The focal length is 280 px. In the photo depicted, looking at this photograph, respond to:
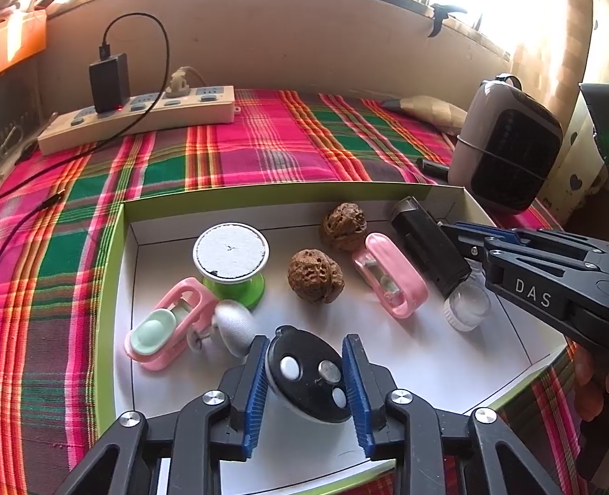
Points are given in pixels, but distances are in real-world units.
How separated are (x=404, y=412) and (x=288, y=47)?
0.486m

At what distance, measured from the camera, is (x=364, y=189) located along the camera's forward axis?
0.573 feet

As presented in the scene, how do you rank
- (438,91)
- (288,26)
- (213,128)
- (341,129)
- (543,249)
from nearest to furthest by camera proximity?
(543,249)
(213,128)
(341,129)
(288,26)
(438,91)

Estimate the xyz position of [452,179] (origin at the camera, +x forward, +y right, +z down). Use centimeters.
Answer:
(25.0, 14.6, -7.0)

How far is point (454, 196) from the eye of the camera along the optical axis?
0.665ft

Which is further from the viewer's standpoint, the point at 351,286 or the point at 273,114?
the point at 273,114

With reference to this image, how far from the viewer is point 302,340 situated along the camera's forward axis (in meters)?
0.109

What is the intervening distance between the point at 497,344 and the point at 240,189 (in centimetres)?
18.6

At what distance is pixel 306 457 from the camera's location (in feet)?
0.311

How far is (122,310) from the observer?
0.112 meters

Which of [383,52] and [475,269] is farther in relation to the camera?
[383,52]

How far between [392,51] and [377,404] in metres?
0.531

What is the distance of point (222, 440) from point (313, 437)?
5.8 cm

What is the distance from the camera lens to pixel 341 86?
17.24 inches

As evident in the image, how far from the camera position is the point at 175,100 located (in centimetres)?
26.3

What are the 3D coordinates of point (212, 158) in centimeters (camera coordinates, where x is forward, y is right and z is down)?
(22.7, -7.9, -7.8)

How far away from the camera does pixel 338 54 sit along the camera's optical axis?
395mm

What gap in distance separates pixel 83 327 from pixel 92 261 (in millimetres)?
46

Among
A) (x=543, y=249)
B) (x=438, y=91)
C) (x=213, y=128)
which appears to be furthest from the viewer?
(x=438, y=91)

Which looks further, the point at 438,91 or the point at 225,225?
the point at 438,91

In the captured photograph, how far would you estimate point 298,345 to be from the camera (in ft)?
0.349

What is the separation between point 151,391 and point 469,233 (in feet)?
0.632

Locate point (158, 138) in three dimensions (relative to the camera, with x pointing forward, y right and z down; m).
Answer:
(0.251, -0.149, -0.115)
